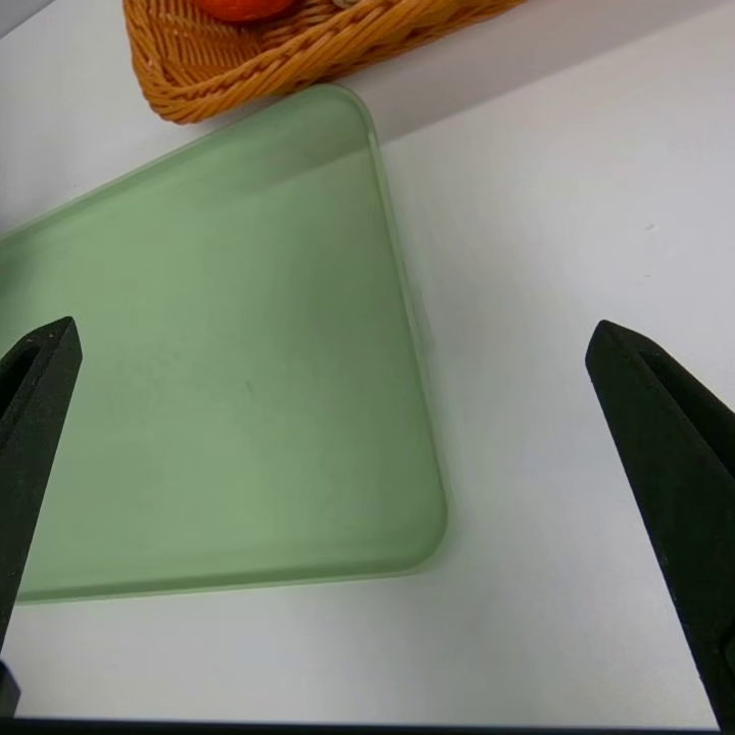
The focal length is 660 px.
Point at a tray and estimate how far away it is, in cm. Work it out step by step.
Location: (248, 476)
Opposite edges: (142, 168), (220, 586)
Size in pixels = √((220 − 142)² + (586 − 168)²) = 425 px
Physical size ≈ 27.3 cm
Distance = focal length × physical size ÷ size in pixels = 660 × 27.3 ÷ 425 = 42.4 cm
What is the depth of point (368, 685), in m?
0.35
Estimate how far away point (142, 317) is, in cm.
43.7
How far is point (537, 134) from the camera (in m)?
0.32
